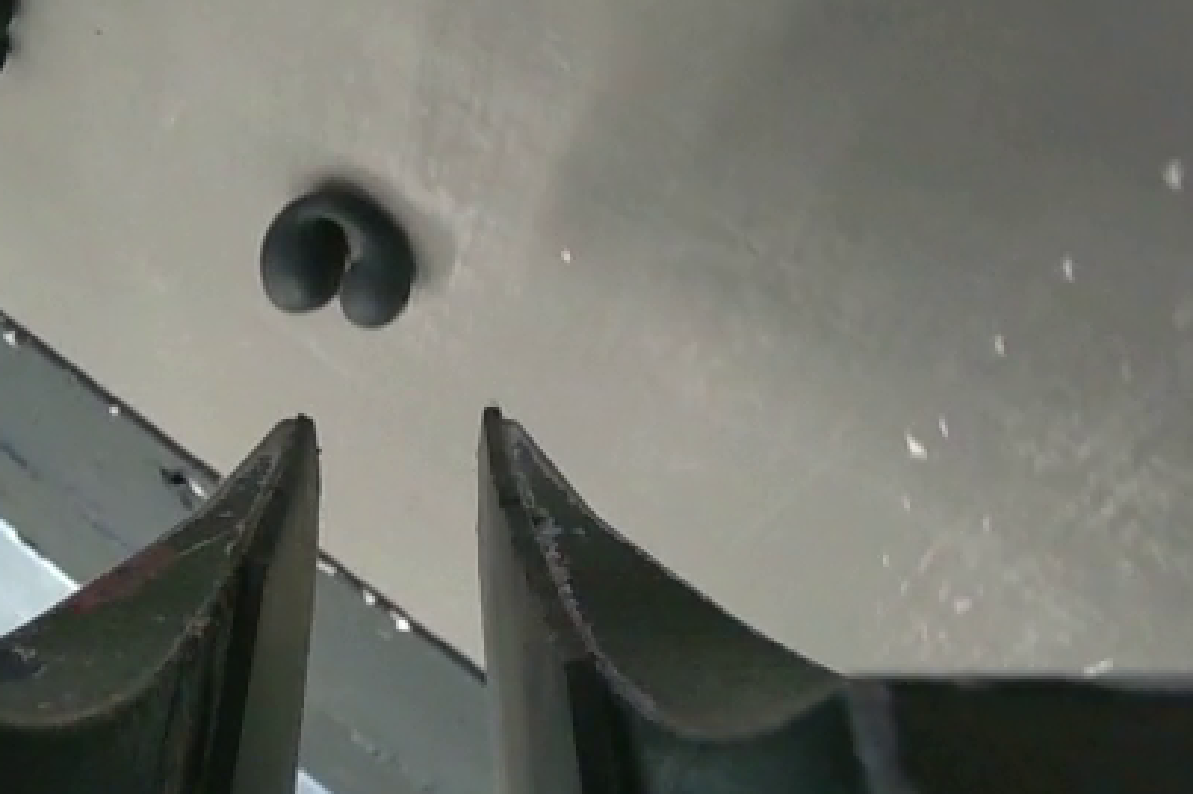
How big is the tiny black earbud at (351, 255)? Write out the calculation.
Actual size ≈ 2.6 cm
Endpoints: (263, 237), (413, 268)
Size in pixels = √((413 - 263)² + (268 - 237)²) = 153 px
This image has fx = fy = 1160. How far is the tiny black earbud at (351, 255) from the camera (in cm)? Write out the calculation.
Depth = focal length · actual size / size in pixels = 1160 · 2.6 / 153 = 19.7 cm
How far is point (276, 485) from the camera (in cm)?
11.5
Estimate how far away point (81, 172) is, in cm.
24.4
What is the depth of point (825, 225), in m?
0.144
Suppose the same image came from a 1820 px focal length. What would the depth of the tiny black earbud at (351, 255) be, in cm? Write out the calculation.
Depth = focal length · actual size / size in pixels = 1820 · 2.6 / 153 = 30.9 cm
